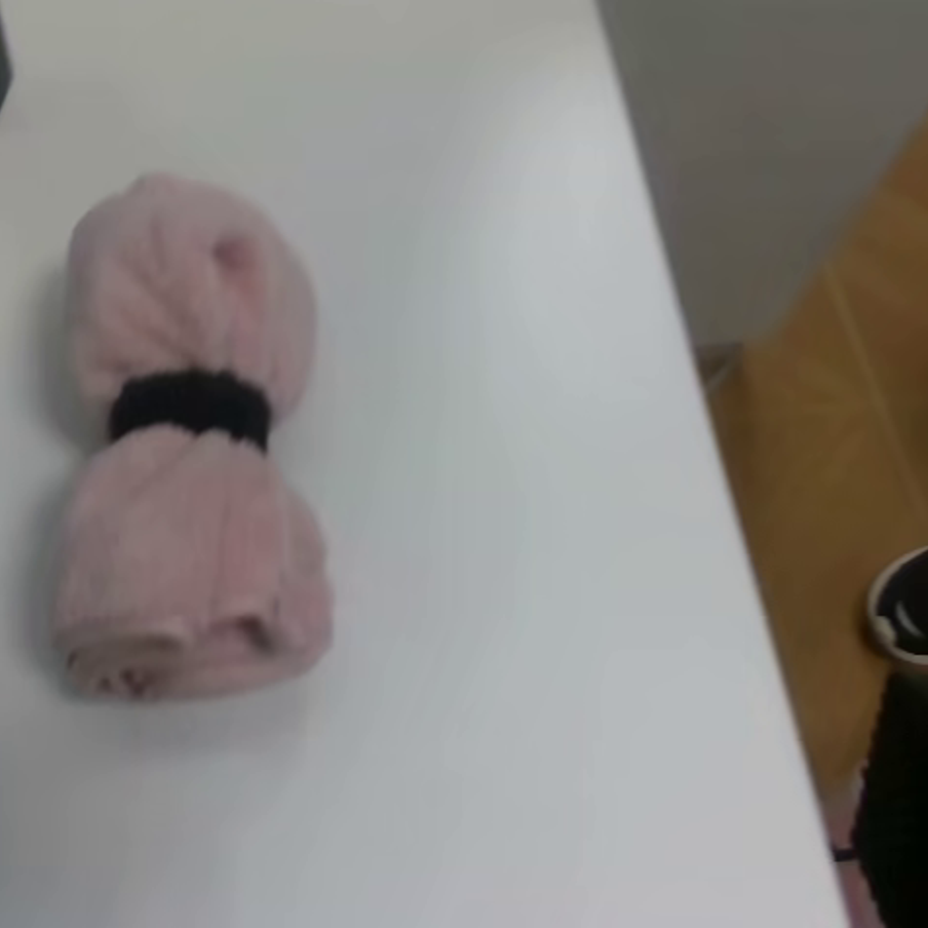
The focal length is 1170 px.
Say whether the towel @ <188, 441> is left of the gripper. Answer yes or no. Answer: yes
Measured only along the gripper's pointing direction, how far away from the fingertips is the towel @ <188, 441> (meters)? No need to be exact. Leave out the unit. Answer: 0.26
